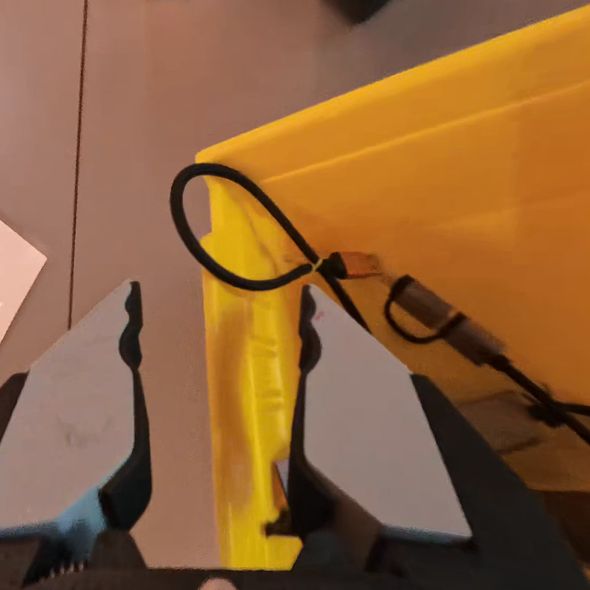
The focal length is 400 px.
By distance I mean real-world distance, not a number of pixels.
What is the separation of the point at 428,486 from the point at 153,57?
13.74 inches

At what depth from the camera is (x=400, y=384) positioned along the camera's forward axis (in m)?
0.093

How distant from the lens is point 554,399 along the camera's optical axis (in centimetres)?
20.1

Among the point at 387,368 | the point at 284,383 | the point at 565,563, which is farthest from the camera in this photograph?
the point at 284,383

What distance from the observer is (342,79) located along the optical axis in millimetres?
266

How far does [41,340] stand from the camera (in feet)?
0.938

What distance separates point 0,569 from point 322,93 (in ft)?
0.913

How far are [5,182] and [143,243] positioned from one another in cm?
17.2

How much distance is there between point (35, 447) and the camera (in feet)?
0.213

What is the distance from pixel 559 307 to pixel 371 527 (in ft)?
0.597

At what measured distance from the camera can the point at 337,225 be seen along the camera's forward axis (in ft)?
0.712

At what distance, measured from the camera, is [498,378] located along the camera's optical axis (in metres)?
0.209

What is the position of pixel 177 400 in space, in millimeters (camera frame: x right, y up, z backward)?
(-78, -69, -249)

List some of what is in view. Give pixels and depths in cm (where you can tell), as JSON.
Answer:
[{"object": "black cable", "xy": [209, 257]}, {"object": "dark plug", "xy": [459, 336], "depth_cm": 19.2}, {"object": "yellow bin", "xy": [470, 164], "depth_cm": 18.4}]

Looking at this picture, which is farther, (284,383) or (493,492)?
(284,383)

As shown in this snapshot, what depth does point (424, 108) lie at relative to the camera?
151 mm

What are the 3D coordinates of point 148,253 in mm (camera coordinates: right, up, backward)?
(-107, 29, -277)

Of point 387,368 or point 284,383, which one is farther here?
point 284,383
